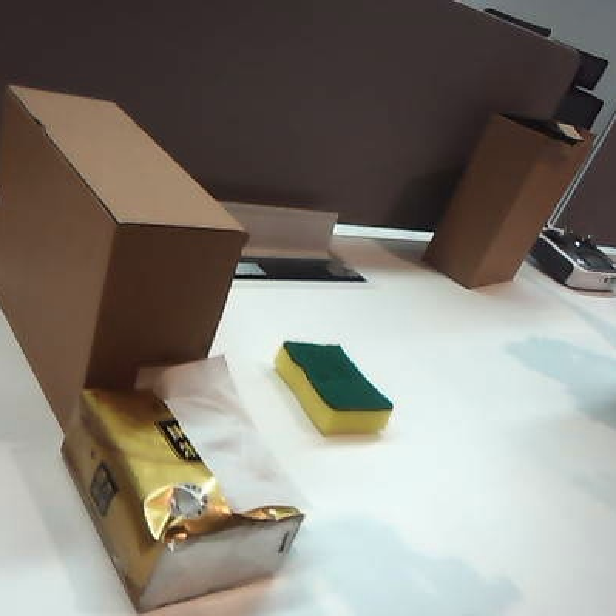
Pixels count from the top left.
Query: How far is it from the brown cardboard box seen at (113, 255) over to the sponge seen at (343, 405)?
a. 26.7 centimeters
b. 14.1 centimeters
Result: a.
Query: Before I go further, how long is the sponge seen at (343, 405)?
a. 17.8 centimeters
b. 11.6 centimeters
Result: b.
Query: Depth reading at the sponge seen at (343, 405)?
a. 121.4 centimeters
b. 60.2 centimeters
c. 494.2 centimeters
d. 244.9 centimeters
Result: b.
